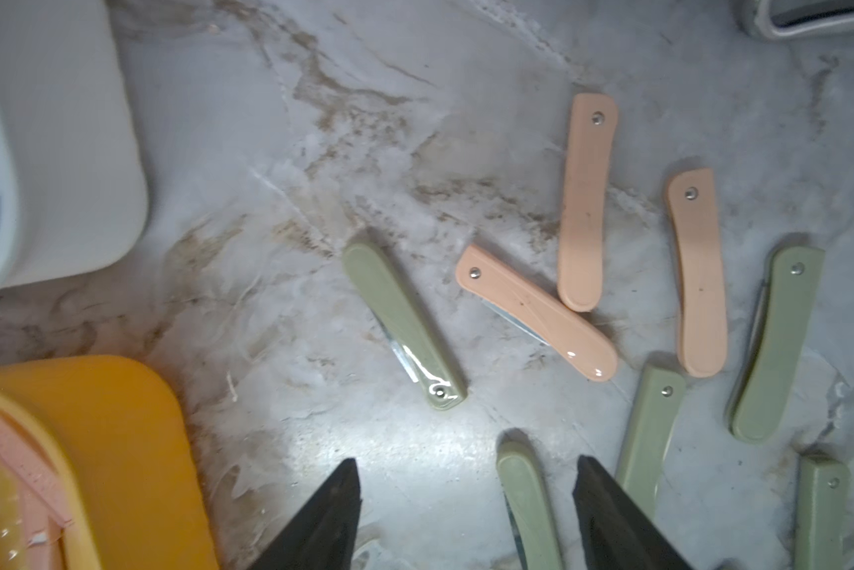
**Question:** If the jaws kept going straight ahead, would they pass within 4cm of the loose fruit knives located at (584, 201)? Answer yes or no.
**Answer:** No

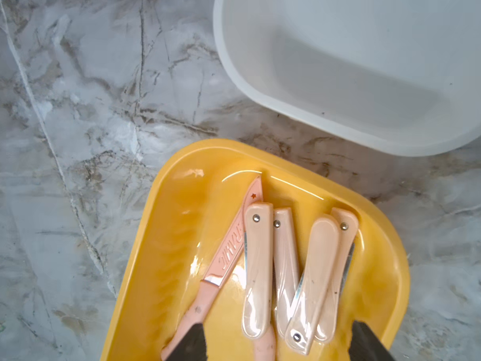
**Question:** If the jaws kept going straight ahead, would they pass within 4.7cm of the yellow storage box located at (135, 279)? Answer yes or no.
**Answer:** No

